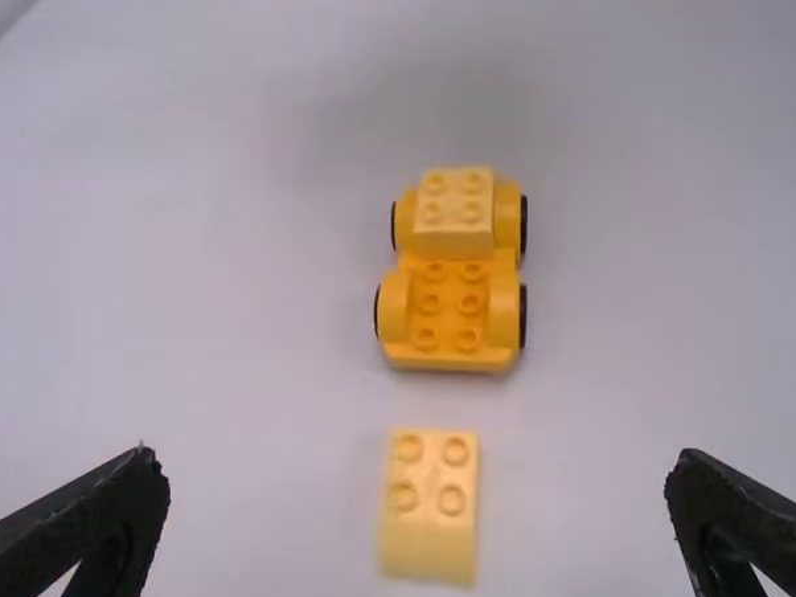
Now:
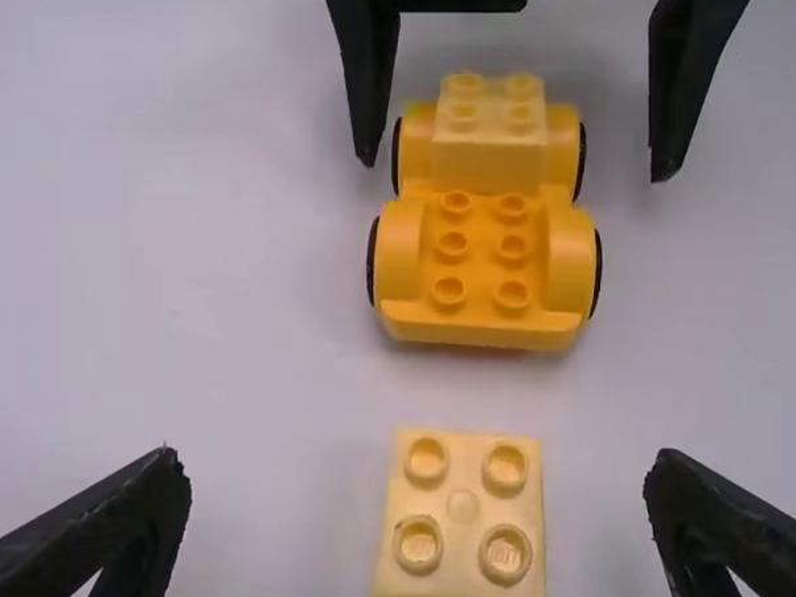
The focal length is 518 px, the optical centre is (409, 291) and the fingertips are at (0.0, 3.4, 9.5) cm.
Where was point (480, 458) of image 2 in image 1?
[440, 445]
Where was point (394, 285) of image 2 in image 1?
[391, 333]
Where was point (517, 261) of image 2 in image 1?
[472, 313]
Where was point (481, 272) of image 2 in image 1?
[447, 323]
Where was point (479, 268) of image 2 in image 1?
[446, 319]
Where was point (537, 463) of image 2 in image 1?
[474, 448]
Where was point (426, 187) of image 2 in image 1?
[415, 257]
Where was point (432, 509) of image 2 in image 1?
[412, 475]
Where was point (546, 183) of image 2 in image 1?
[498, 248]
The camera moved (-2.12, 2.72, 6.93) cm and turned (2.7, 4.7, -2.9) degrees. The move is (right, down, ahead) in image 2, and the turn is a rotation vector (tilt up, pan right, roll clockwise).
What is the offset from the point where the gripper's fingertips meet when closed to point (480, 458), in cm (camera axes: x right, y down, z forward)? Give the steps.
In image 1: (440, 445)
Lens distortion: small
Corrected for the turn = (440, 445) rotated by (-2.7, -4.7, 2.9) degrees = (389, 472)
Parallax in x = 389 - 480 = -91 px
Pixels from centre = 389 - 409 = -20 px
Depth = (focal length * move right - pixels from centre * move ahead) / parallax = (518 * (-2.12) - (-20) * 6.93) / (-91) = (-1098.16 - (-138.6)) / (-91) = -959.56 / (-91) = 10.5 cm
Right of the camera = (x - centre x) * depth / focal length = (480 - 409) * 10.5 / 518 = 1.4 cm
Down from the camera = (y - centre y) * depth / focal length = (458 - 291) * 10.5 / 518 = 3.4 cm
From the fingertips = (right, down, depth) - fingertips = (1.4, 3.4, 10.5) - (0.0, 3.4, 9.5) = (1.4, 0.0, 1.0) cm
Between the fingers? maybe
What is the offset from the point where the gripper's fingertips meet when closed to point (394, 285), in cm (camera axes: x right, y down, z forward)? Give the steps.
In image 1: (391, 333)
Lens distortion: small
Corrected for the turn = (391, 333) rotated by (-2.7, -4.7, 2.9) degrees = (345, 356)
Parallax in y = 356 - 285 = 71 px
Pixels from centre = 356 - 291 = 65 px
Depth = (focal length * move down - pixels from centre * move ahead) / parallax = (518 * 2.72 - 65 * 6.93) / 71 = (1408.96 - 450.45) / 71 = 958.51 / 71 = 13.5 cm
Right of the camera = (x - centre x) * depth / focal length = (394 - 409) * 13.5 / 518 = -0.4 cm
Down from the camera = (y - centre y) * depth / focal length = (285 - 291) * 13.5 / 518 = -0.2 cm
From the fingertips = (right, down, depth) - fingertips = (-0.4, -0.2, 13.5) - (0.0, 3.4, 9.5) = (-0.4, -3.6, 4.0) cm
Between the fingers? no
